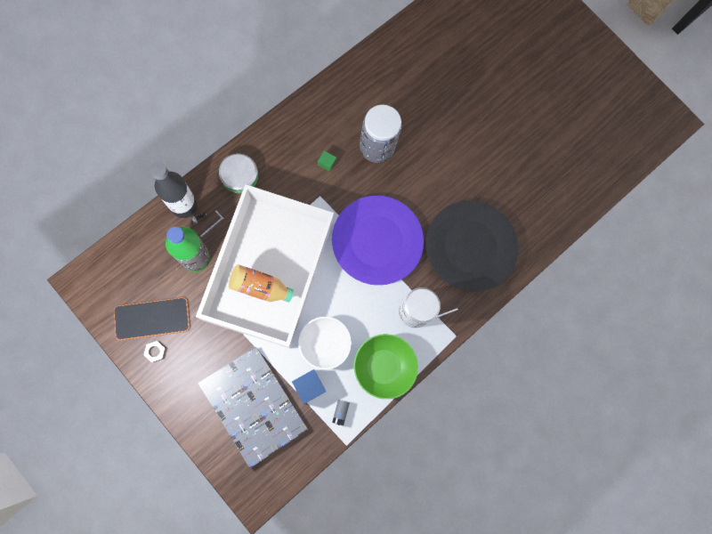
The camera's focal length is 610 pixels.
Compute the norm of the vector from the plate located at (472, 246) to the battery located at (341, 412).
0.47 meters
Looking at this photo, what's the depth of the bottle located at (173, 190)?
1.22 meters
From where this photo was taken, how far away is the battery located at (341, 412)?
1.29 meters
